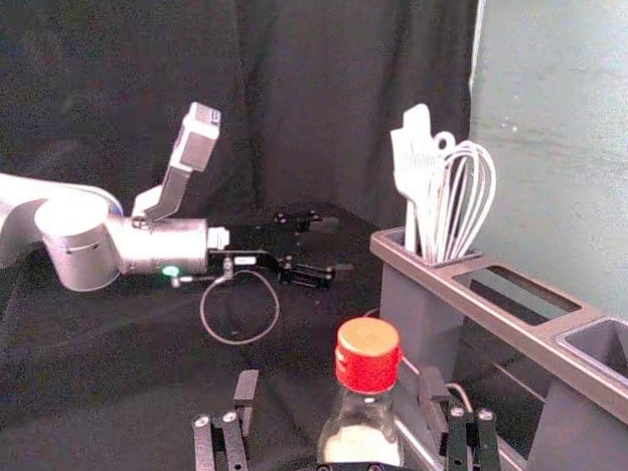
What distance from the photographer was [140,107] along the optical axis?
71.6 centimetres

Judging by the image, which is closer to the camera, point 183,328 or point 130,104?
point 183,328

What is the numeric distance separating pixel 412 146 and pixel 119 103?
24.20 inches

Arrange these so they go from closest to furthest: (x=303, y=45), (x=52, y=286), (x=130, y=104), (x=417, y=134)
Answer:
(x=417, y=134) → (x=52, y=286) → (x=130, y=104) → (x=303, y=45)

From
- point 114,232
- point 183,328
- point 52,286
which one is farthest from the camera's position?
point 52,286

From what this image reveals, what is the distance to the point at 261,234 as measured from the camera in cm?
42.8

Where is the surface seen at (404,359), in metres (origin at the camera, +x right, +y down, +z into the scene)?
(0.069, 0.096, 0.305)

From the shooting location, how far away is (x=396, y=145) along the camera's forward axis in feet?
0.949

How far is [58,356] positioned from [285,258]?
0.277m

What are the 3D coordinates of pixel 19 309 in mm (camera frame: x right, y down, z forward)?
(-391, 98, 519)

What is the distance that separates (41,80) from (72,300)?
15.44 inches

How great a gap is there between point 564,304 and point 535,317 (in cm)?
28.8

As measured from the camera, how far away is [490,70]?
0.828 metres

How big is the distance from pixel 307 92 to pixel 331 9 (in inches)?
6.25

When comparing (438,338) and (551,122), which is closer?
(438,338)

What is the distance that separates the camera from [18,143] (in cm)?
68.2

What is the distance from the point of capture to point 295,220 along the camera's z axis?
0.455m

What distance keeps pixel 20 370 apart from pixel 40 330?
7.2 centimetres

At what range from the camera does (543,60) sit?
2.385ft

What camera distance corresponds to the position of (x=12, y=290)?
576mm

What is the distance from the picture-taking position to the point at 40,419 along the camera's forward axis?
0.357m

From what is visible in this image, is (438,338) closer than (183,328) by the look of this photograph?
Yes

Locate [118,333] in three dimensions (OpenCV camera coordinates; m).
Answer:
(-0.233, 0.117, 0.467)
